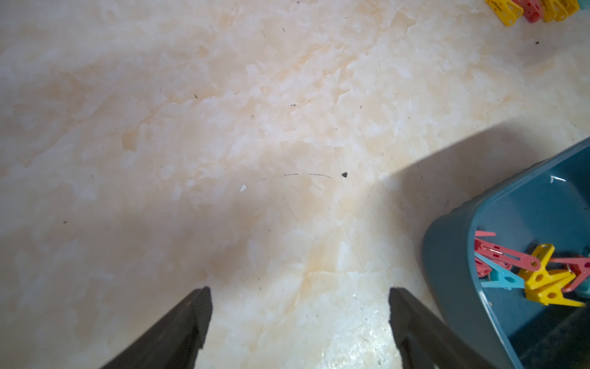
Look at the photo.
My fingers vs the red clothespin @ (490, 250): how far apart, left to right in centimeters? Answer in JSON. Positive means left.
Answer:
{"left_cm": -18.7}
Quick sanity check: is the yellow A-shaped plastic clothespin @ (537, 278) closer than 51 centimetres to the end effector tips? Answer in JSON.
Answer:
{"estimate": true}
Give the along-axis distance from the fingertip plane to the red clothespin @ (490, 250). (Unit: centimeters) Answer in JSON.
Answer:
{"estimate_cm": 8.6}
